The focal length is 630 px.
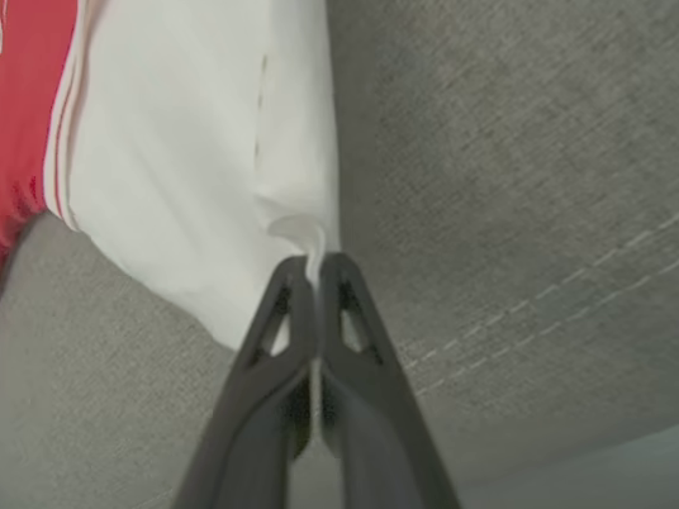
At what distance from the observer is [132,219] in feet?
0.521

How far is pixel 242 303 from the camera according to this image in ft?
0.467

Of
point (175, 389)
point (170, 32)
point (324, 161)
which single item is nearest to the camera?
point (324, 161)

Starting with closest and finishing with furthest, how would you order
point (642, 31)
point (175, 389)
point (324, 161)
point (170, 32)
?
point (642, 31)
point (324, 161)
point (170, 32)
point (175, 389)

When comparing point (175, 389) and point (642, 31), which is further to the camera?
point (175, 389)

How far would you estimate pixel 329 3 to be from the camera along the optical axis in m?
0.121

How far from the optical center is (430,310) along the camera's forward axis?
0.440 feet

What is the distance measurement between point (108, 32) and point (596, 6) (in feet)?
0.382

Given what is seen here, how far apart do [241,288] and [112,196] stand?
5.0 cm

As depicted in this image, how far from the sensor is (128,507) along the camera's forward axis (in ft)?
0.832

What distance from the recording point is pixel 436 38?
0.107 m

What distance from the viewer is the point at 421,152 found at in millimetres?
118

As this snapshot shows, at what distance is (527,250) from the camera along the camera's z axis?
118 millimetres

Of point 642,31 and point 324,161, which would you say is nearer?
point 642,31

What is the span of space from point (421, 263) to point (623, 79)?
5.2 centimetres

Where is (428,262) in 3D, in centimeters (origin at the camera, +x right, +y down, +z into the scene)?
(1.8, 0.2, 12.9)

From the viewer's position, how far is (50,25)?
0.178 meters

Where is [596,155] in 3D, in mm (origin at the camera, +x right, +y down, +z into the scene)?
(41, -16, 102)

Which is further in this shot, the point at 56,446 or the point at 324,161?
the point at 56,446

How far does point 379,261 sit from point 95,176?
0.084 meters

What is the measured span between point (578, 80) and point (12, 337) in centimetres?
25.4

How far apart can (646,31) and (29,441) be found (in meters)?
0.296

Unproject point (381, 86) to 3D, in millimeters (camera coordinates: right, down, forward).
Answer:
(8, -32, 119)
